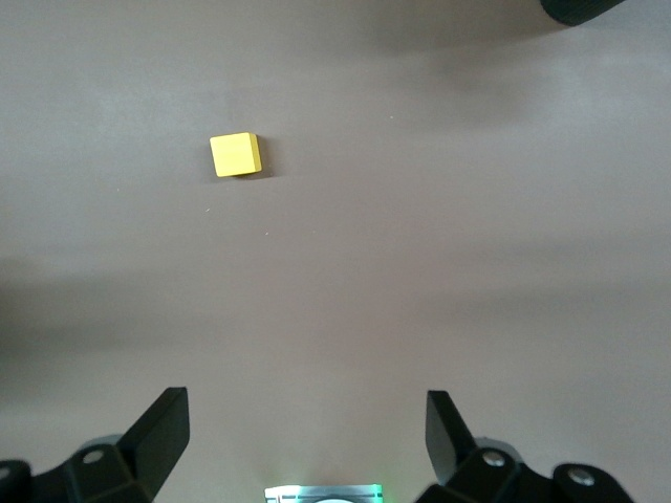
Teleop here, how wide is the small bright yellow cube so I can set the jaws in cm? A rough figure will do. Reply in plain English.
6 centimetres wide.

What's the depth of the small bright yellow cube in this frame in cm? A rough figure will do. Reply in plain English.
Its depth is about 51 centimetres.

